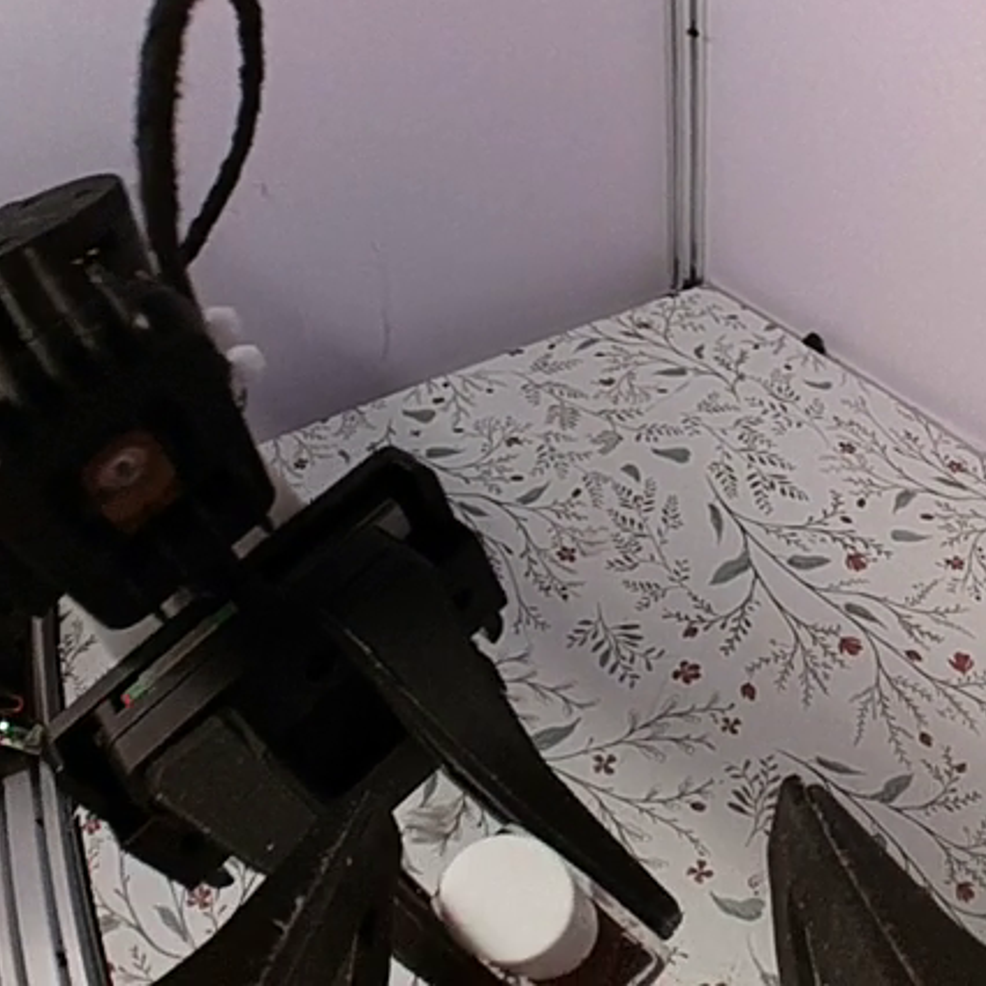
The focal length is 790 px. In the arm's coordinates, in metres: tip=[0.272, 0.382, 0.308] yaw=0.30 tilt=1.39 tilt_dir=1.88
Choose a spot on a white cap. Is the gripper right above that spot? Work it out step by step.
White cap: at (510, 903)
Going straight down, the gripper lands at: (581, 855)
Offset right in the picture ≈ -0.009 m
Offset up in the picture ≈ -0.007 m
Picture right, in the arm's axes = (cos(yaw), sin(yaw)) = (cos(0.30), sin(0.30)) = (0.955, 0.296)
Picture up, in the arm's axes = (-sin(yaw), cos(yaw)) = (-0.296, 0.955)
Move = offset right × picture right + offset up × picture up = -0.009 × (0.955, 0.296) + (-0.007) × (-0.296, 0.955) = (-0.007, -0.009) m
Goal = tip + move = (0.272, 0.382) + (-0.007, -0.009) = (0.265, 0.373) m
Distance to move = √((-0.007)² + (-0.009)²) = 0.011 m
Lined up (within 0.02 m)? 0.011 < 0.02, so yes
